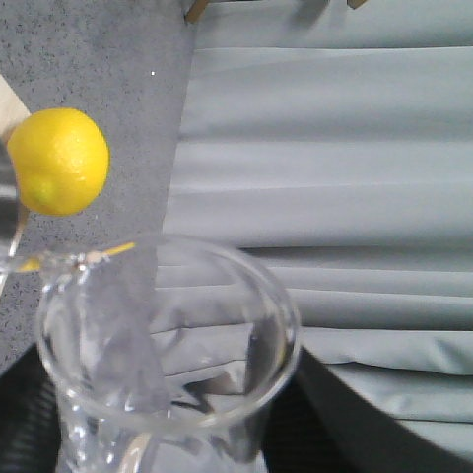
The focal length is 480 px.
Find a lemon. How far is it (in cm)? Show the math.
Position in the image: (57, 148)
Opposite edges: (47, 109), (75, 212)
Apparent span = √((75 - 47)² + (212 - 109)²) = 107 px
True span ≈ 6.8 cm
Depth = focal length × true span / apparent span = 480 × 6.8 / 107 = 30.5 cm
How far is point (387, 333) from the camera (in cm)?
54.1
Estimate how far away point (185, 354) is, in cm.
13.7
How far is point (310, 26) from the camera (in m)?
0.78
